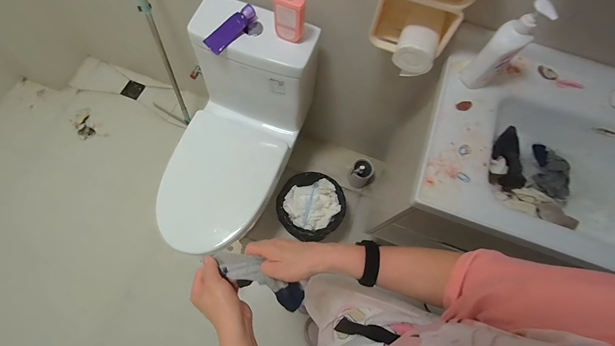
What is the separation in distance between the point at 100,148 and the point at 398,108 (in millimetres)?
1483

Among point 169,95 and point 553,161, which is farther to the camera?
point 169,95

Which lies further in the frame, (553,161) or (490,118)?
(553,161)

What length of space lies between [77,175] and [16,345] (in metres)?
0.773

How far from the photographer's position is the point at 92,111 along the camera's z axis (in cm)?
153.2

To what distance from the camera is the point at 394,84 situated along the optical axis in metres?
1.080

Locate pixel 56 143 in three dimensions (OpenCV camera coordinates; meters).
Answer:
(-1.295, -0.153, 1.429)

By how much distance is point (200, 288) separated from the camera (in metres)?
0.418

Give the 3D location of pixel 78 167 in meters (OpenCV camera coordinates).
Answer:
(-1.165, -0.026, 1.411)

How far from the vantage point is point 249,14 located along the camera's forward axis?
821mm

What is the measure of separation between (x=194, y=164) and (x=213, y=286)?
0.627 metres

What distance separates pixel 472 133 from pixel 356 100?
624mm

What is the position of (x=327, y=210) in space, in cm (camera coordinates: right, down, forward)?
(8.0, 15.4, 118.3)

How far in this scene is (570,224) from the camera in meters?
0.731

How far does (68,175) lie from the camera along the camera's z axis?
1391mm

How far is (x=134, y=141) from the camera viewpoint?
151.0 cm

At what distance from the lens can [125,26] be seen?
5.187 feet

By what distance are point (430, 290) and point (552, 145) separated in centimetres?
70.6

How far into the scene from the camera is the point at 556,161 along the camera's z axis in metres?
0.824

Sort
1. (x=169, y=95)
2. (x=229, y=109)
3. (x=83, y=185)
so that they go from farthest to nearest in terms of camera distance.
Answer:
(x=169, y=95) > (x=83, y=185) > (x=229, y=109)

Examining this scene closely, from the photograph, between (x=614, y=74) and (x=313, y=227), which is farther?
(x=313, y=227)

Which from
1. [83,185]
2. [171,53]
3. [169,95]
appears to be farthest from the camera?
[169,95]

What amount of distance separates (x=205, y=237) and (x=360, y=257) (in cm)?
66.9
